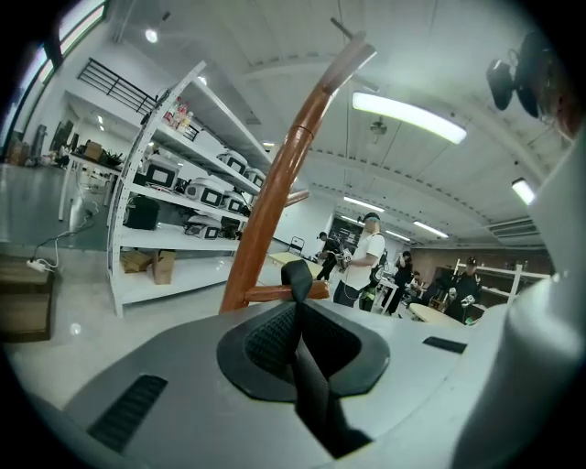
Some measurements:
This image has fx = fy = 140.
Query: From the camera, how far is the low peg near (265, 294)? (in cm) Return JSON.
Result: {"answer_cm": 13}
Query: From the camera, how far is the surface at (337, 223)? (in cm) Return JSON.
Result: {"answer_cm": 565}
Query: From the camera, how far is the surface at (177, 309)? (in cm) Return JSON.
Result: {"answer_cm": 98}
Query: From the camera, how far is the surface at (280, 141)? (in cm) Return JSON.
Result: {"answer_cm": 241}
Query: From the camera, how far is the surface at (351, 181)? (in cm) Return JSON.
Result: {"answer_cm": 352}
